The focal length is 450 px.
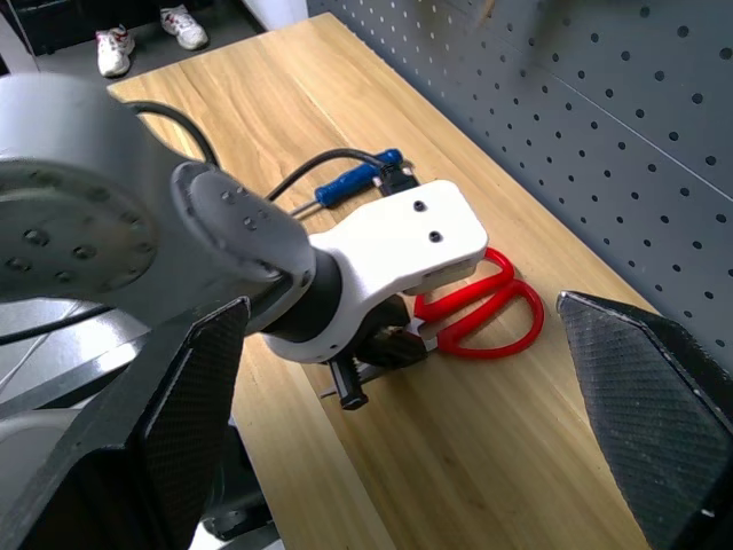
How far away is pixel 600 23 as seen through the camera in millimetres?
277

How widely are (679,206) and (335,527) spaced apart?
29.9cm

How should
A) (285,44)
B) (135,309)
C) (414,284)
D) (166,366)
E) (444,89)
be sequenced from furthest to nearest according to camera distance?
(285,44), (444,89), (414,284), (135,309), (166,366)

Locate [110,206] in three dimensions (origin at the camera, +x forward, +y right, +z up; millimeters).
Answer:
(126, -72, 19)

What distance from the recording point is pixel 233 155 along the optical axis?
0.45 metres

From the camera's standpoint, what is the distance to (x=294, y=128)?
0.46 metres

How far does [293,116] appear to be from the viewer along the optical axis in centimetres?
47.5

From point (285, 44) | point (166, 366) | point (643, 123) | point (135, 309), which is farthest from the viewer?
point (285, 44)

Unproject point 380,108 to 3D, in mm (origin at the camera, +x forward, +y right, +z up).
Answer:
(467, 21, 173)

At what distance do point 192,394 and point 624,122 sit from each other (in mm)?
327

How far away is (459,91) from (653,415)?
434mm

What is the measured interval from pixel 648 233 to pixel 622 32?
14.1 centimetres

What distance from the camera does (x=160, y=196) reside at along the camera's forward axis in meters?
0.14

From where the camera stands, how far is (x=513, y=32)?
0.35 metres

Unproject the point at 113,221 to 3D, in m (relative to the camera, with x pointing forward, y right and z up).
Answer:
(0.130, -0.073, 0.015)

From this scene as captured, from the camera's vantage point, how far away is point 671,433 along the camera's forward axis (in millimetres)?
68

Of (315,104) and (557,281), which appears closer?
(557,281)

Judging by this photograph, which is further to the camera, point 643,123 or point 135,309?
point 643,123

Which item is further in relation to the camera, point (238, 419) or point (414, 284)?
point (238, 419)

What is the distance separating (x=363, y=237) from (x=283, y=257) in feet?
0.16

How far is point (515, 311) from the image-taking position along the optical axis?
32.4 cm

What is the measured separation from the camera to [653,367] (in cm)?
7.2

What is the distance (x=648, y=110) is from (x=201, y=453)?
31.9 cm
